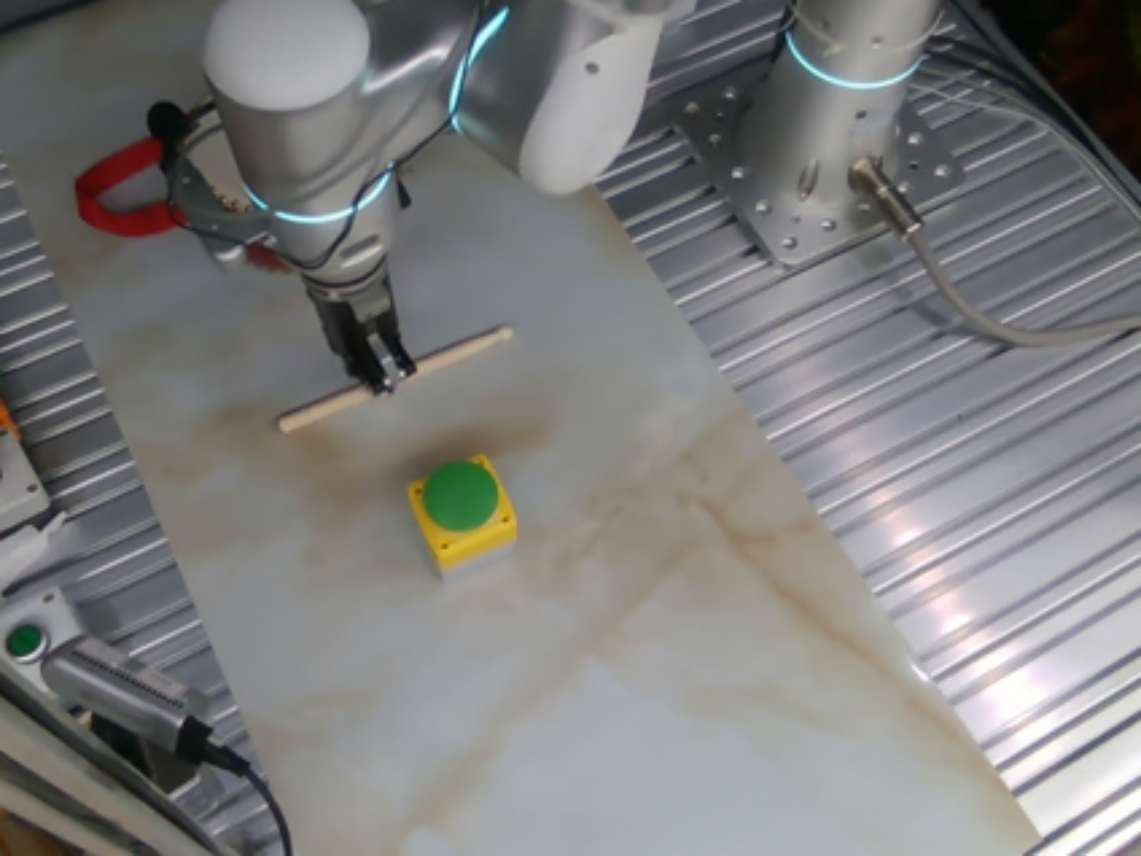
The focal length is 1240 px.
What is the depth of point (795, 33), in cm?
108.1
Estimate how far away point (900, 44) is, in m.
1.041
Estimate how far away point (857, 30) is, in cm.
102.6
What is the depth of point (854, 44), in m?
1.039
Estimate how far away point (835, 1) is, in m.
1.015
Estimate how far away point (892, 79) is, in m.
1.083
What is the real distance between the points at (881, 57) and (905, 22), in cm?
4.0
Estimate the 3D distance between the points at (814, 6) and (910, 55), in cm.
10.0
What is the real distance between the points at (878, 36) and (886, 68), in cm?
4.6
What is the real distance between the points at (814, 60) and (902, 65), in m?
0.077
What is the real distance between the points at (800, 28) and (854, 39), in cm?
5.4
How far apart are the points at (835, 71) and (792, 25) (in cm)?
5.6
